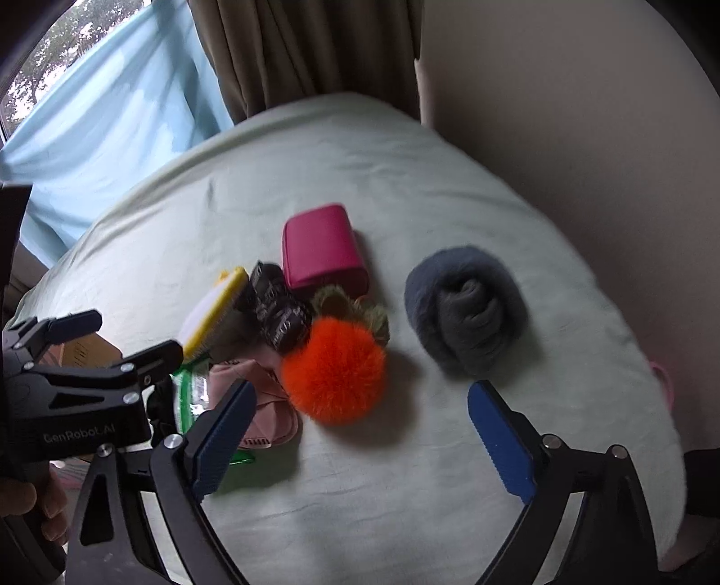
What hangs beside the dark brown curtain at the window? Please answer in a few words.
A light blue cloth
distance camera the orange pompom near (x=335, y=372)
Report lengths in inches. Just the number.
6.2
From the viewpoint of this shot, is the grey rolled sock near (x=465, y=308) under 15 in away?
yes
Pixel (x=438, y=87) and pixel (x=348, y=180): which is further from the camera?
pixel (x=438, y=87)
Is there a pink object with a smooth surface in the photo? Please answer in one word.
Yes
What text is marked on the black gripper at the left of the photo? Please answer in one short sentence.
The gripper is marked with the text "GenRobot.AI".
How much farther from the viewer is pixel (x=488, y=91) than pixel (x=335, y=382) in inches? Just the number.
8.4
